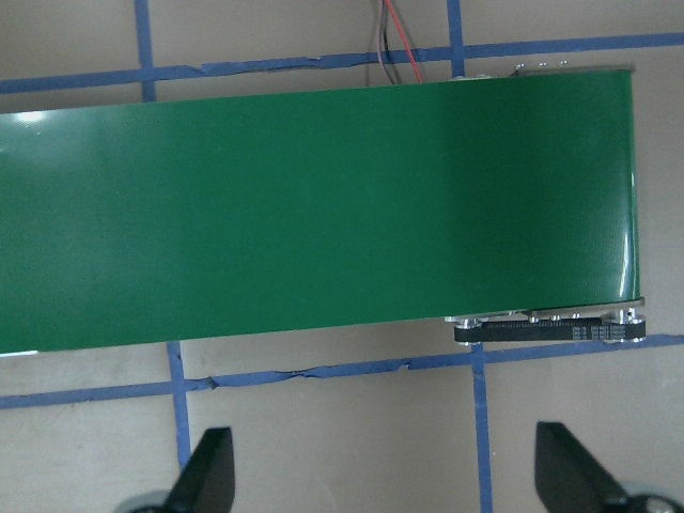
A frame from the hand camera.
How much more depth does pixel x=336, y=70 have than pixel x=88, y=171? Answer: About 6.7 centimetres
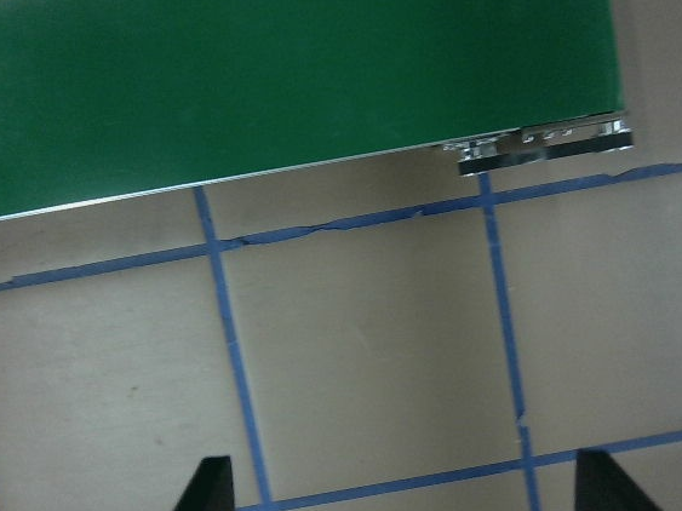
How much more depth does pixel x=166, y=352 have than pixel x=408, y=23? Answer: About 10.3 centimetres
